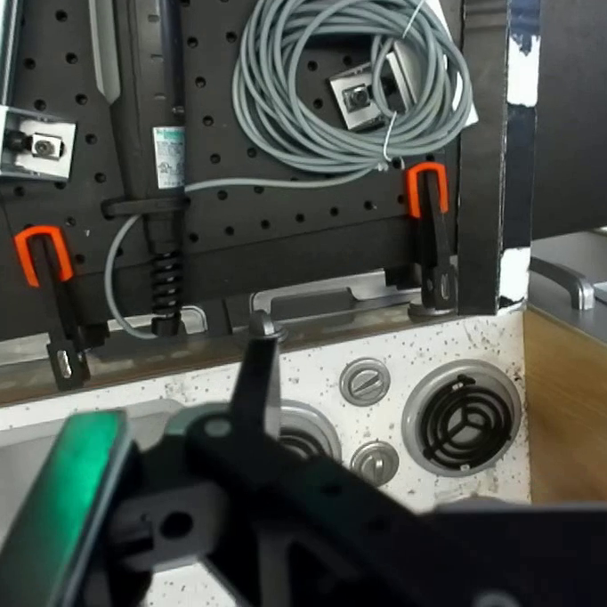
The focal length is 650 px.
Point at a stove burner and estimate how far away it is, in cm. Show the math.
Location: (465, 416)
Edge pixels: (441, 465), (487, 389)
Apparent size = sqrt((487 - 441)^2 + (465 - 389)^2) = 89 px
Physical size ≈ 9.5 cm
Depth = focal length * physical size / apparent size = 650 * 9.5 / 89 = 69.4 cm
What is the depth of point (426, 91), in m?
0.436
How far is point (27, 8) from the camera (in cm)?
40.5
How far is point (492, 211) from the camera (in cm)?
49.3
